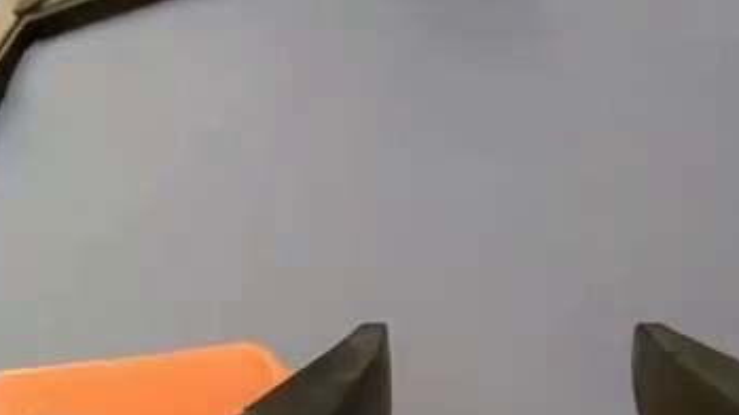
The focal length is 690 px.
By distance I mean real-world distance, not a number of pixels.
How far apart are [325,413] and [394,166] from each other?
0.833 ft

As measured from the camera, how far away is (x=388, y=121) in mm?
346

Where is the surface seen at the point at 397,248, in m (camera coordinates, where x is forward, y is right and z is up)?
(0.289, 0.012, -0.018)

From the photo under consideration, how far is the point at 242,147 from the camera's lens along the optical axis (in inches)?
15.17

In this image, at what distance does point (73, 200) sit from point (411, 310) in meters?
0.25

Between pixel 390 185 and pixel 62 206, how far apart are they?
0.717 feet

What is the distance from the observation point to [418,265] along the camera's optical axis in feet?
0.91

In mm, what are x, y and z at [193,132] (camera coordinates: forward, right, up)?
(416, -100, 43)

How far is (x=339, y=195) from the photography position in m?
0.33

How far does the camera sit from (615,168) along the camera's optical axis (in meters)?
0.27

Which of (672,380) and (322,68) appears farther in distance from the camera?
(322,68)

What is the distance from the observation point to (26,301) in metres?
0.38

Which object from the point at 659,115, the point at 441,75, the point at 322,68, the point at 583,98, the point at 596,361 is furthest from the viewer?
the point at 322,68

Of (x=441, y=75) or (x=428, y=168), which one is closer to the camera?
(x=428, y=168)

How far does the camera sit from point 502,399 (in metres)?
0.23

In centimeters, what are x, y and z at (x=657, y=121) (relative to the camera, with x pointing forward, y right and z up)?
(27.2, 11.8, 3.5)

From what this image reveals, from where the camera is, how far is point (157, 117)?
44.5 centimetres

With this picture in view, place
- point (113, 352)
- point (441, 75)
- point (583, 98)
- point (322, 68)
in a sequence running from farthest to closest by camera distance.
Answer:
point (322, 68)
point (441, 75)
point (113, 352)
point (583, 98)

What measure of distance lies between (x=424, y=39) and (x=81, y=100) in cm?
26.2

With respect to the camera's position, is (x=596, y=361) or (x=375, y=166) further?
(x=375, y=166)

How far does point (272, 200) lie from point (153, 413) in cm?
13.7

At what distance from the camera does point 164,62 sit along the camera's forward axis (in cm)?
48.9

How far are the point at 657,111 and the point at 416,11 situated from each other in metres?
0.17
